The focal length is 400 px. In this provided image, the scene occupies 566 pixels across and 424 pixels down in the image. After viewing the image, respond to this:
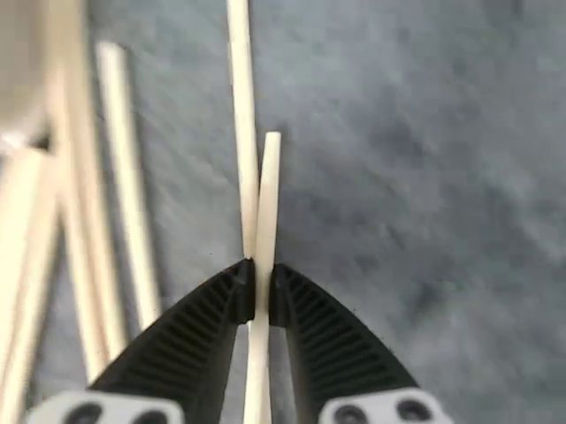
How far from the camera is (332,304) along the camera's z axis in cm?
10.8

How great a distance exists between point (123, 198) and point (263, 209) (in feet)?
0.146

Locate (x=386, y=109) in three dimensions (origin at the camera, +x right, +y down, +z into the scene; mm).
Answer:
(29, -32, 122)

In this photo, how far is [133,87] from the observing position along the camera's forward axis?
0.124 meters

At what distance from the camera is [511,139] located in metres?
0.121

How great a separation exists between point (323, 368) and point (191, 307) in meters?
0.038

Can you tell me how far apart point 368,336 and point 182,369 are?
0.044m

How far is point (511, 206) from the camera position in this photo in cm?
12.3

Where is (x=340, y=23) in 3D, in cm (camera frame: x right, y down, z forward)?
(1.5, -5.7, 12.0)

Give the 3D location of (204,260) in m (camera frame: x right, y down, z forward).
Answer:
(-0.029, 0.016, 0.131)

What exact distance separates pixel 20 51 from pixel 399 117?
110 mm

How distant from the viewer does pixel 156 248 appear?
0.131m

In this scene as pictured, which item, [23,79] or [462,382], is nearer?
[23,79]

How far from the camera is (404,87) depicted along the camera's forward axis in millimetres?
121

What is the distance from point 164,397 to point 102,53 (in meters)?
0.101

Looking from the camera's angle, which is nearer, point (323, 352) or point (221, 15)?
point (323, 352)

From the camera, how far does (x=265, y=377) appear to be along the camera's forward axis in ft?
0.441

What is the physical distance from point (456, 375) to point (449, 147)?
7.5 centimetres

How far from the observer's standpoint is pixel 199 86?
0.124 m

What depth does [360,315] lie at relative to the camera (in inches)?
5.16
